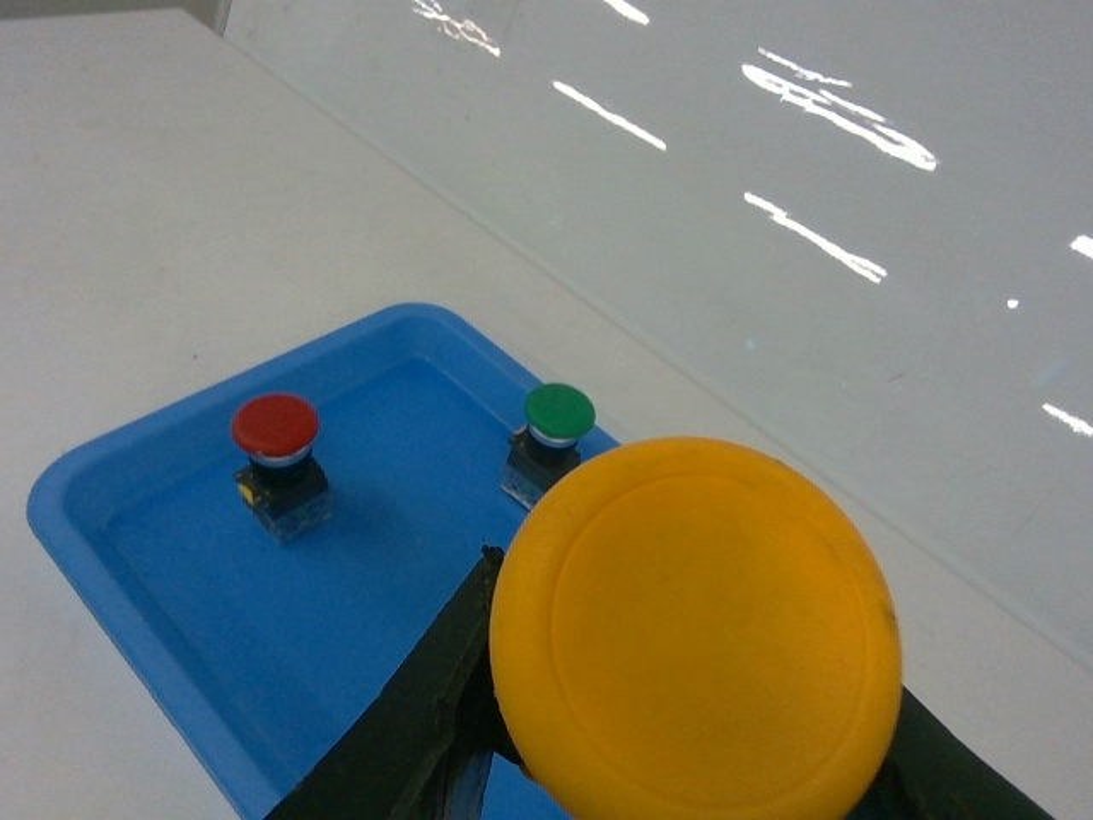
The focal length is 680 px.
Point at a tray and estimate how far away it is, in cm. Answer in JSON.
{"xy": [263, 641], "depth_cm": 31.7}
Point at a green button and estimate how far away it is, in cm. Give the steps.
Location: (559, 410)
Endpoints: (525, 410), (593, 410)
Apparent size = 593 - 525 = 68 px
True size ≈ 3.6 cm
Depth = focal length · true size / apparent size = 680 · 3.6 / 68 = 36.0 cm
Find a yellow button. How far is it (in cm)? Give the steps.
Location: (695, 639)
Endpoints: (490, 628), (895, 628)
Apparent size = 895 - 490 = 405 px
True size ≈ 4.1 cm
Depth = focal length · true size / apparent size = 680 · 4.1 / 405 = 6.9 cm
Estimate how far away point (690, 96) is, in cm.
49.8
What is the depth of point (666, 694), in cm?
6.4
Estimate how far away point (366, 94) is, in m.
0.661
